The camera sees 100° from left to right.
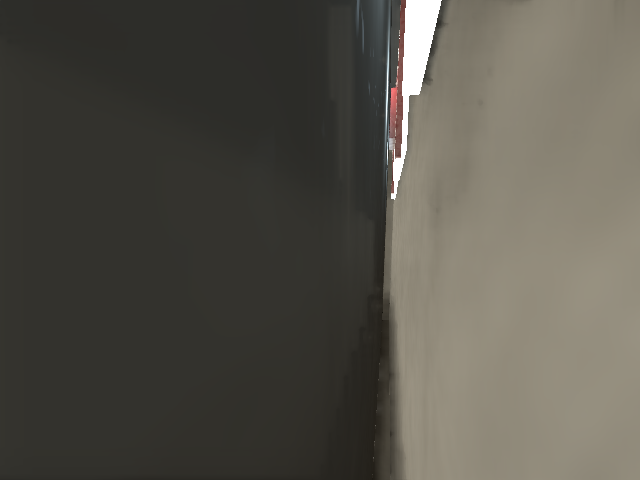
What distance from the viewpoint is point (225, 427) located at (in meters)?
0.085

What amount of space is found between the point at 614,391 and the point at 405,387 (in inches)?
49.04

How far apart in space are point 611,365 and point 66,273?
200 millimetres

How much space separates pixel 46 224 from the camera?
3.8 cm

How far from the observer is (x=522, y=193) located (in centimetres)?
21.4

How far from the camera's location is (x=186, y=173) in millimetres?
65

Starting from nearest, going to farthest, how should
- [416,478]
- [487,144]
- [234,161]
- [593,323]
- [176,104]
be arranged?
[176,104] → [234,161] → [593,323] → [487,144] → [416,478]

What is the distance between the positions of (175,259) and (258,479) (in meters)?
0.105

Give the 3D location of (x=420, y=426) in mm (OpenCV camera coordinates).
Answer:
(263, 489, 706)

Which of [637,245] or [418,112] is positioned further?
[418,112]

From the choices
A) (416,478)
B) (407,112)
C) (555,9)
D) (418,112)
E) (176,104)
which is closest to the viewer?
(176,104)

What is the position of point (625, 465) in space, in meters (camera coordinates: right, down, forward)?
(0.131, 0.097, 0.116)

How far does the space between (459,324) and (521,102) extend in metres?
0.282

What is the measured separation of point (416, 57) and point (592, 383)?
2.898ft

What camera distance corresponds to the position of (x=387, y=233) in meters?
6.123

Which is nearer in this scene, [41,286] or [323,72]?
[41,286]

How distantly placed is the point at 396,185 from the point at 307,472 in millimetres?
3470

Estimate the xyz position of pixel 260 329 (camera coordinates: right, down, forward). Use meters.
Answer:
(-0.024, 0.035, 0.106)

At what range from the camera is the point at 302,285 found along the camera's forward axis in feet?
0.518

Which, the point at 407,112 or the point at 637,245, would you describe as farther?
the point at 407,112

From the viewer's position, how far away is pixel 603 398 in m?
0.128

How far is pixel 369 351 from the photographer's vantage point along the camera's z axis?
0.970 metres

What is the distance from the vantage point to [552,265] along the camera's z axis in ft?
0.564
